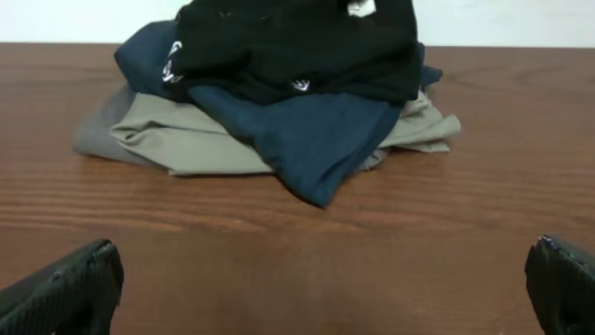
Operator: left or right for the dark cloth near (275, 44)
Return JSON.
Robot: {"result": "left"}
Operator: From the fingertips, how far forward (along the gripper axis) is the dark cloth near (275, 44) (inches)? Return JSON.
Robot: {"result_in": 10.8}
